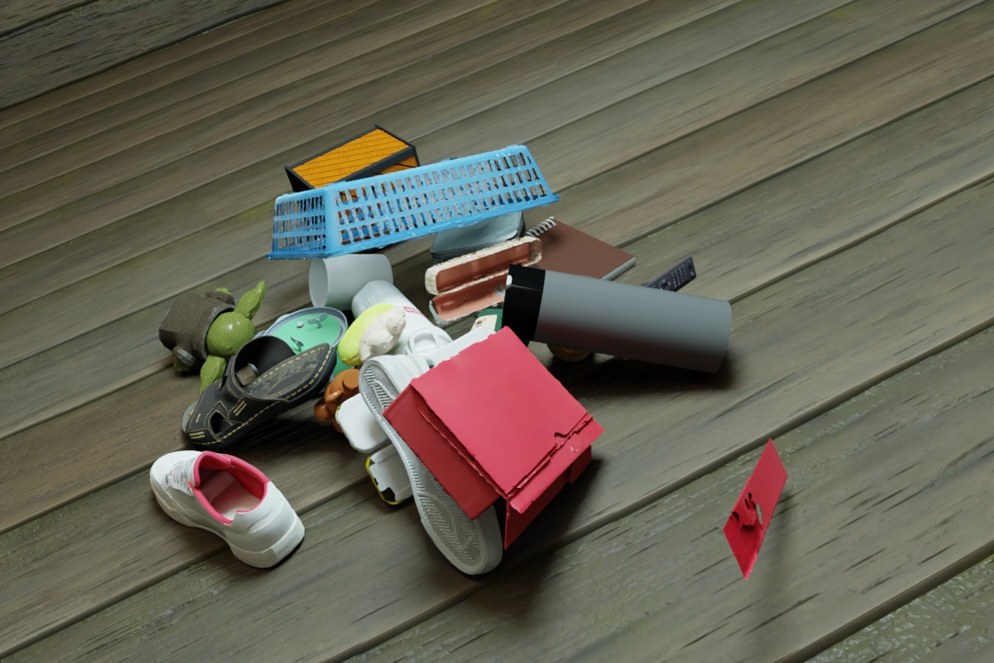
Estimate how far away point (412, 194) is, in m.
1.145
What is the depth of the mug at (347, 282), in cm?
120.3
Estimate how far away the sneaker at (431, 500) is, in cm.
85.4
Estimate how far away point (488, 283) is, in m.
1.053
